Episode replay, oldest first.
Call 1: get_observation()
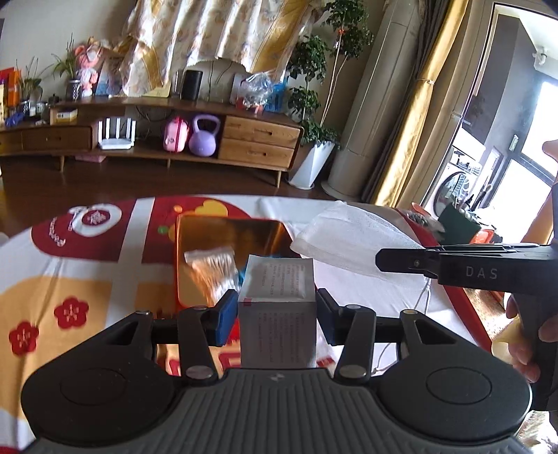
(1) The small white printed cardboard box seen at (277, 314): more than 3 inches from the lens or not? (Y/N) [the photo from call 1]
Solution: Y
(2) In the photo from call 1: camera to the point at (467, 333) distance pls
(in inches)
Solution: 16.1 inches
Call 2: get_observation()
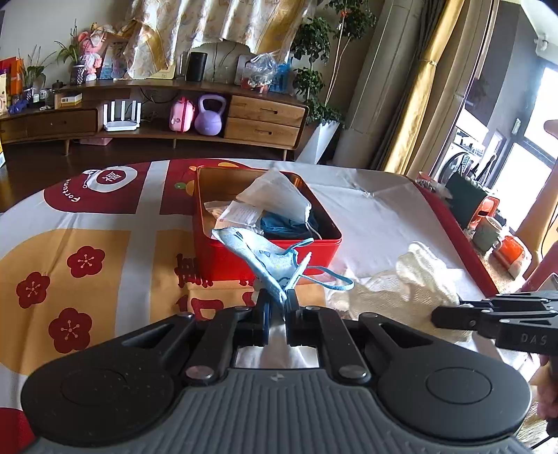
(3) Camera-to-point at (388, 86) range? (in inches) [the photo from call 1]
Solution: 57.1 inches
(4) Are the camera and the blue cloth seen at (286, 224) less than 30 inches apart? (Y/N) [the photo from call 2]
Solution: Y
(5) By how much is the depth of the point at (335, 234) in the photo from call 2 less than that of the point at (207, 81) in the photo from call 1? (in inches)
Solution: 47.1 inches
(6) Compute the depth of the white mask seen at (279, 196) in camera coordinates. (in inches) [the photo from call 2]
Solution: 14.8 inches
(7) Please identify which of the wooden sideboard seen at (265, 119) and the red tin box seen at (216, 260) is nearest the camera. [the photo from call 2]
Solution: The red tin box
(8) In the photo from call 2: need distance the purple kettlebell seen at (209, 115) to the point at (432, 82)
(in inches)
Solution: 60.3 inches
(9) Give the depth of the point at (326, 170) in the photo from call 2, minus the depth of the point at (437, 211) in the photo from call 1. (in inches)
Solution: -48.4 inches
